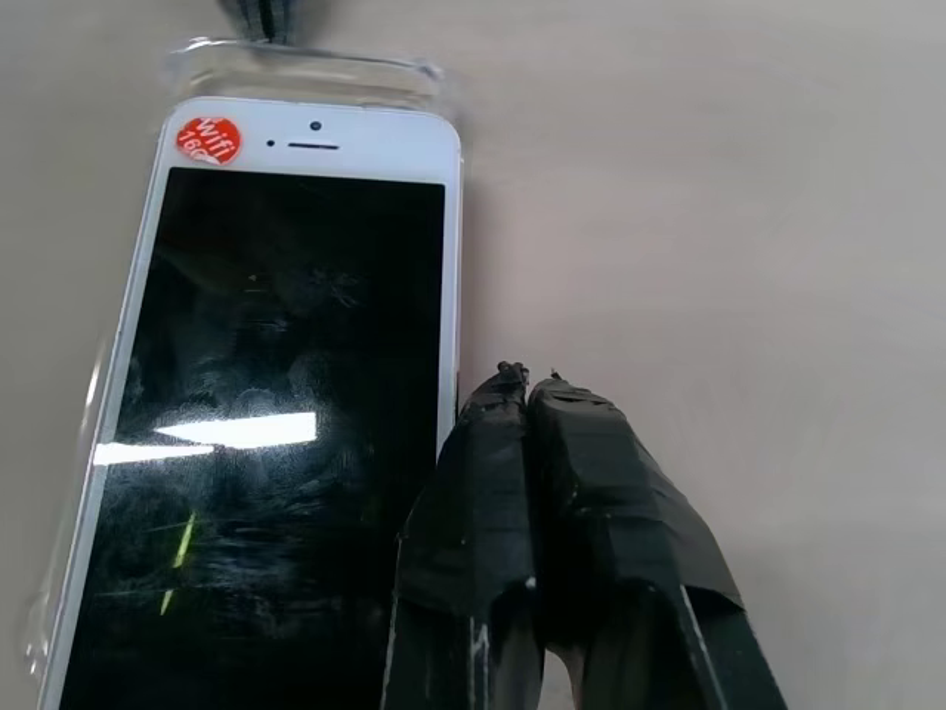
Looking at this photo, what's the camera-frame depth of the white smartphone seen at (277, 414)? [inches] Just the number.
3.7
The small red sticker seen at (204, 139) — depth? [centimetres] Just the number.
10.5
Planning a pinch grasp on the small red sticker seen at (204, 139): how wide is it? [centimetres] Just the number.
1.1
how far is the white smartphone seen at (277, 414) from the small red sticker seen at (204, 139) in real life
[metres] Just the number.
0.053
